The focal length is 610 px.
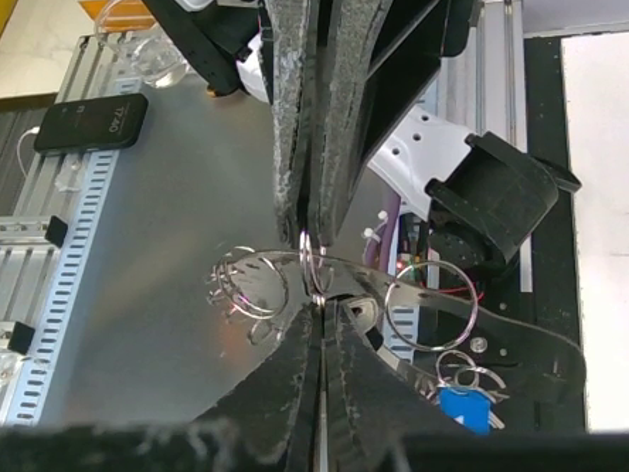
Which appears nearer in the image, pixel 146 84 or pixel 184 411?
pixel 184 411

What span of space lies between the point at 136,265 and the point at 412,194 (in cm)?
32.9

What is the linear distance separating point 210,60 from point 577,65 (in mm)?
366

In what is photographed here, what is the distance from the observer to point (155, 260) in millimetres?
647

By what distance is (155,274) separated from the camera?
0.64 meters

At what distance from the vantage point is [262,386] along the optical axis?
0.305ft

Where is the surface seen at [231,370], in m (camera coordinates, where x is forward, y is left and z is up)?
(0.567, 0.076, -0.125)

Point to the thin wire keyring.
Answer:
(308, 268)

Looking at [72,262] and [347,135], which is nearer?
[347,135]

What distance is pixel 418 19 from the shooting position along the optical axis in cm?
16.1

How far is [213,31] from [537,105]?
328 mm

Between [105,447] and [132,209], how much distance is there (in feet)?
2.24

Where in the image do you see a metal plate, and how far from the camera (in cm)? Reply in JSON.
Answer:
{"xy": [153, 237], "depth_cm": 66.2}

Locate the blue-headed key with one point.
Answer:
(465, 407)

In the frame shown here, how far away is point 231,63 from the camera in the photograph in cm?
51.0

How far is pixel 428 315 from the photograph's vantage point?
53.9 cm

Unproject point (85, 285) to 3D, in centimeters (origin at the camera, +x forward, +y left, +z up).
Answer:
(65.8, 24.4, -5.3)

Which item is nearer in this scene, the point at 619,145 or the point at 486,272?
the point at 486,272

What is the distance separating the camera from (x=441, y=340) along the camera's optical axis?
0.52 meters

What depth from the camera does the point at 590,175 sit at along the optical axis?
0.55 metres
